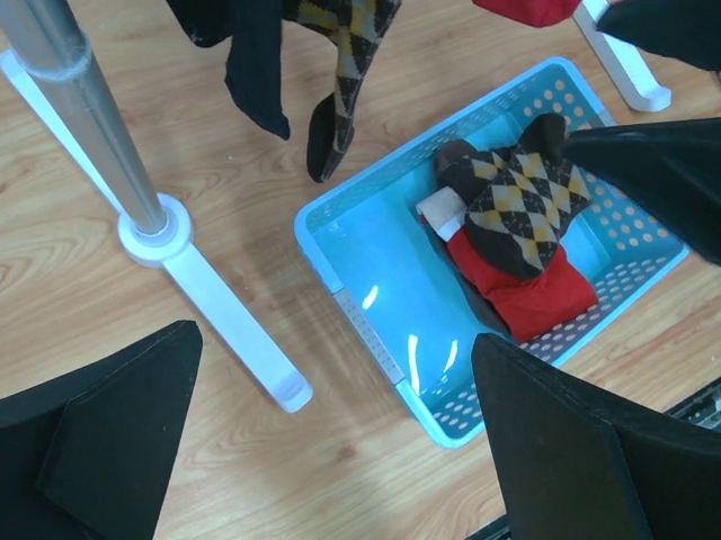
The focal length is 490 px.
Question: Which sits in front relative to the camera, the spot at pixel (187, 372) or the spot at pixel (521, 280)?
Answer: the spot at pixel (187, 372)

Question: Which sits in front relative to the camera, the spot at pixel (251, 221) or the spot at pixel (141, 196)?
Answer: the spot at pixel (141, 196)

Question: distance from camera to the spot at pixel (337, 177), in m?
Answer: 0.455 metres

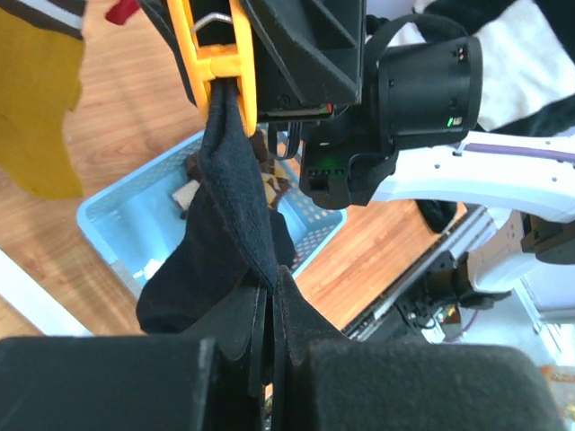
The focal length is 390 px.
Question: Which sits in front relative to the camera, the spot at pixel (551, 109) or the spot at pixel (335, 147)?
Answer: the spot at pixel (335, 147)

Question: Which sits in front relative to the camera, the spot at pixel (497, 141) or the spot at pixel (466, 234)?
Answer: the spot at pixel (497, 141)

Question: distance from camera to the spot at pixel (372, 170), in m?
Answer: 0.293 metres

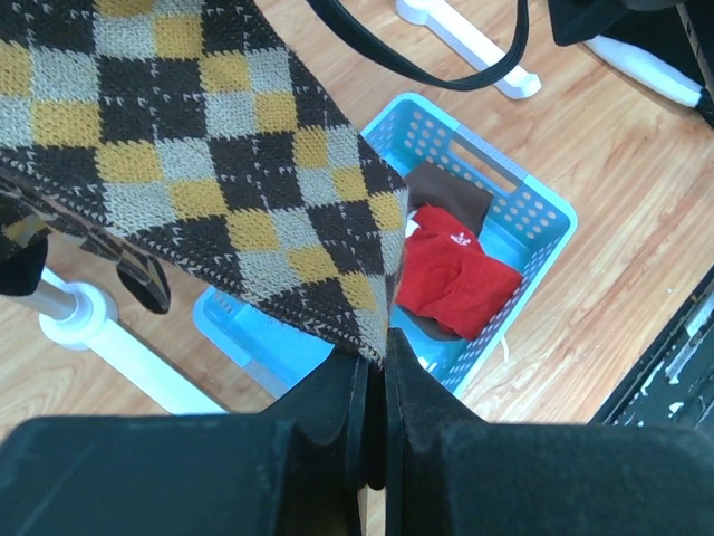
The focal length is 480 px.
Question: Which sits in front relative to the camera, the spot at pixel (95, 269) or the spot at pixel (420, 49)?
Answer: the spot at pixel (95, 269)

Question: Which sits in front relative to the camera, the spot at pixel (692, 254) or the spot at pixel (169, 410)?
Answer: the spot at pixel (169, 410)

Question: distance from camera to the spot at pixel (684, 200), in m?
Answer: 0.546 metres

